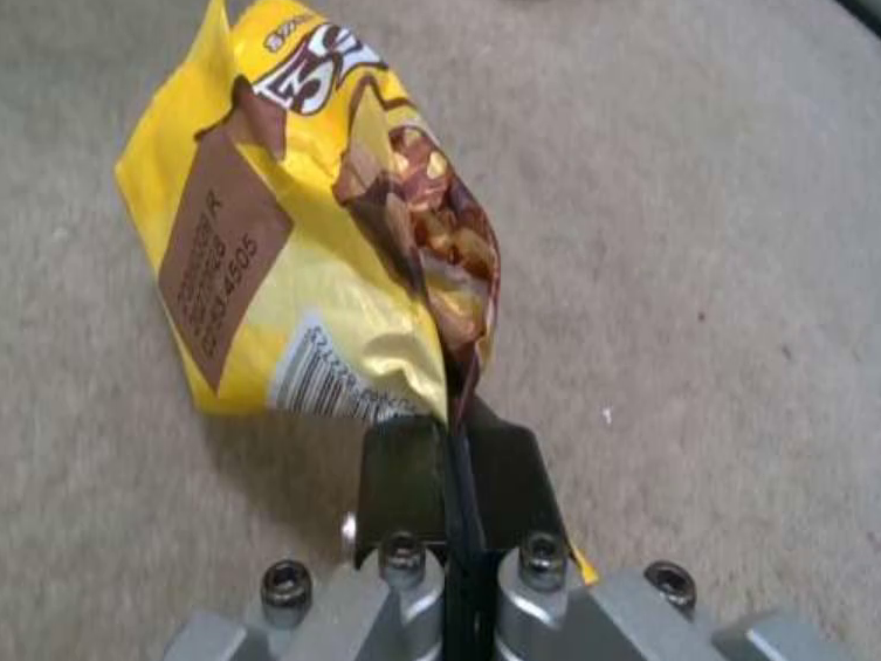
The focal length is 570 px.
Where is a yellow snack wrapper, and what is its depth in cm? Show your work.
Position in the image: (319, 246)
Edge pixels: (153, 268), (450, 164)
Size in pixels = √((450 − 153)² + (268 − 164)²) = 315 px
Real size ≈ 7.4 cm
Depth = focal length × real size / size in pixels = 570 × 7.4 / 315 = 13.4 cm
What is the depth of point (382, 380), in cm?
12.3
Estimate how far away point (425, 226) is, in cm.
12.8
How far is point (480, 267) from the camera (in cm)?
13.2
